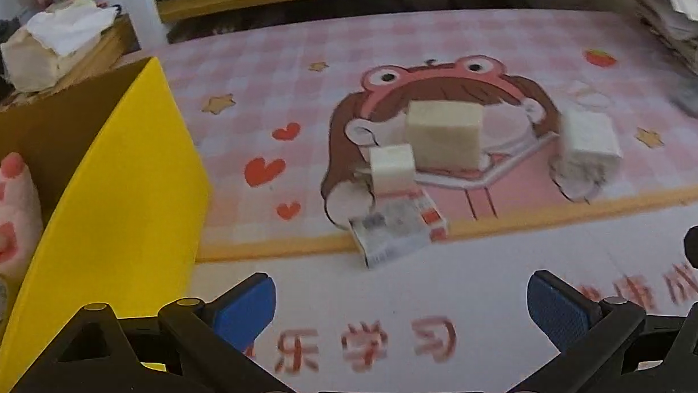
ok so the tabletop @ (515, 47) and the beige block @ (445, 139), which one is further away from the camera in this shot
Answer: tabletop
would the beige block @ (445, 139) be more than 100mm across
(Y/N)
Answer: N
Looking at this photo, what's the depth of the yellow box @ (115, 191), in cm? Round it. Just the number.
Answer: 17
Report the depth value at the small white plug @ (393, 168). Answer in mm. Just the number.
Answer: 276
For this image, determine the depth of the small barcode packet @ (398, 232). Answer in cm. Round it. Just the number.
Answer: 25
